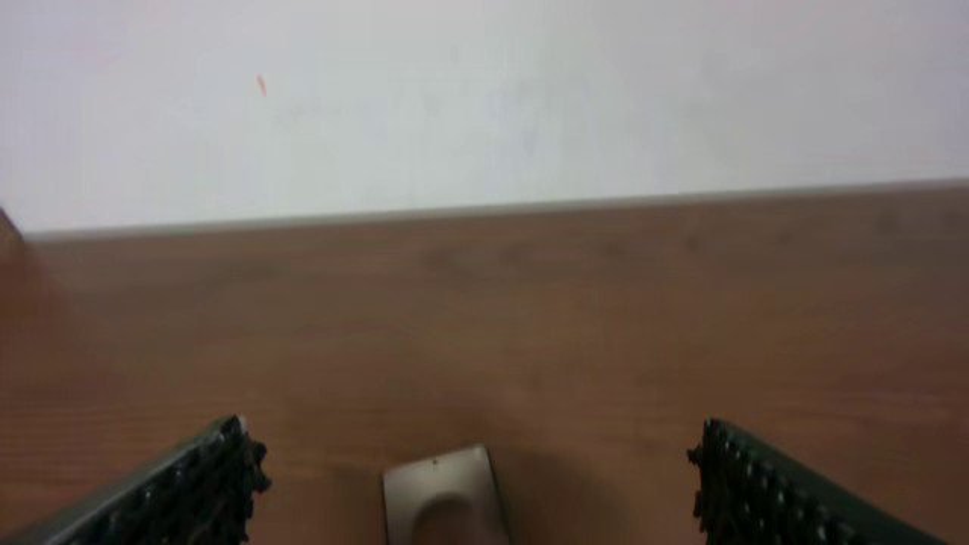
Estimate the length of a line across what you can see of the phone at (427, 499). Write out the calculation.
Actual size ~ 7.6 cm
Edge pixels: (385, 503), (498, 494)
Size in pixels = sqrt((498 - 385)**2 + (503 - 494)**2) = 113 px
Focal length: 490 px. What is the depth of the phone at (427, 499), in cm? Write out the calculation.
Depth = focal length * actual size / size in pixels = 490 * 7.6 / 113 = 33.0 cm
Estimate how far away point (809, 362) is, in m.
0.408
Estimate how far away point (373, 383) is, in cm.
40.4
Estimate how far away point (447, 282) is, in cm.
50.1
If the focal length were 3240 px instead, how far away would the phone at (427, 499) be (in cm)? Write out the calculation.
Depth = focal length * actual size / size in pixels = 3240 * 7.6 / 113 = 217.9 cm
